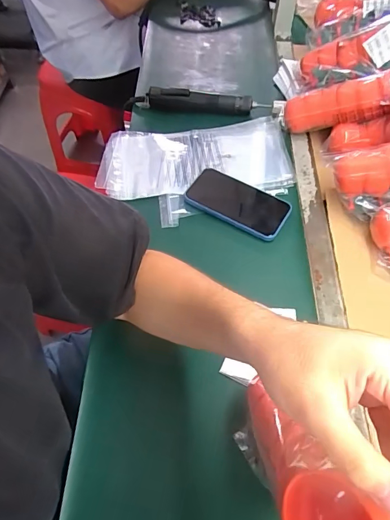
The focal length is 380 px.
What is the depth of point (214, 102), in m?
0.716
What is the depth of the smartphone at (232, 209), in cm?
60.8
